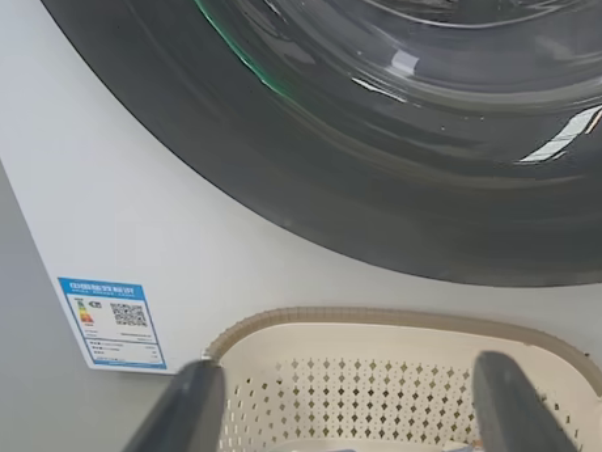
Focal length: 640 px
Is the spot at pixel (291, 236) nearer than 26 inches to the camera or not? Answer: yep
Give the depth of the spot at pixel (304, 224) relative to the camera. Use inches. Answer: 15.9
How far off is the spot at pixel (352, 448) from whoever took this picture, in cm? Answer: 50.0
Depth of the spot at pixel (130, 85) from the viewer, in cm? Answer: 35.2
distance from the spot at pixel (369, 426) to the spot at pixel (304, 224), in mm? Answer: 222
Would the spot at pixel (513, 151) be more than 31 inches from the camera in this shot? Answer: nope
